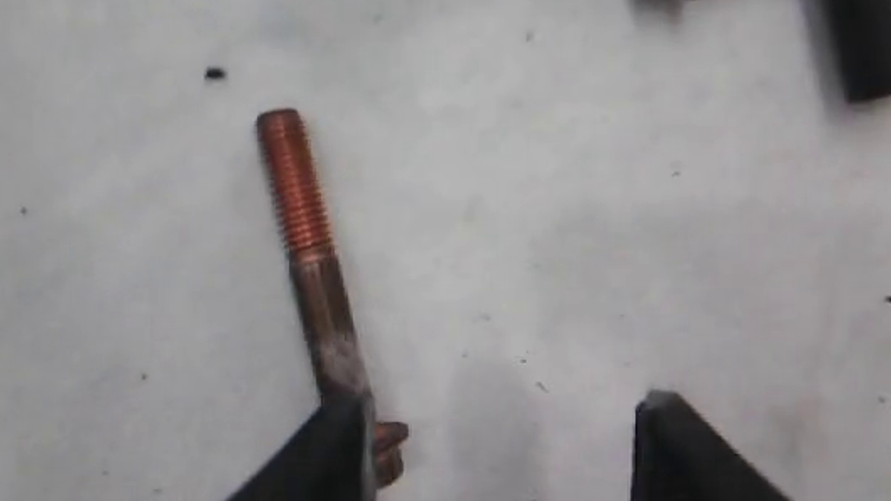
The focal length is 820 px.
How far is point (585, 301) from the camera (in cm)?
18.4
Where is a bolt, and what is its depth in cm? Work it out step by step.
Position in the image: (321, 295)
Opposite edges: (263, 114), (388, 483)
Size in pixels = sqrt((388 - 263)**2 + (483 - 114)**2) = 390 px
Actual size ~ 8.0 cm
Distance from the camera = focal length * actual size / size in pixels = 820 * 8.0 / 390 = 16.8 cm
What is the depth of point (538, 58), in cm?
17.7
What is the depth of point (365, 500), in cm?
10.5
